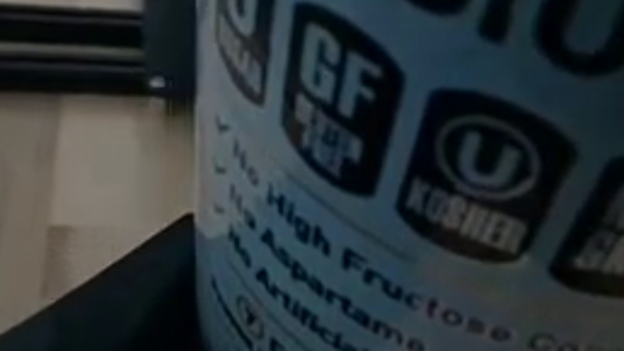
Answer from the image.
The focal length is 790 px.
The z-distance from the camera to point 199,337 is 8.7 cm.
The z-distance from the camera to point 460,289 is 5.8 cm.
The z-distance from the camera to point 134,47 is 55.8 cm.
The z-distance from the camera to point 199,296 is 8.5 cm.
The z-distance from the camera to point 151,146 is 50.3 cm.
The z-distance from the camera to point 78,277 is 42.7 cm.
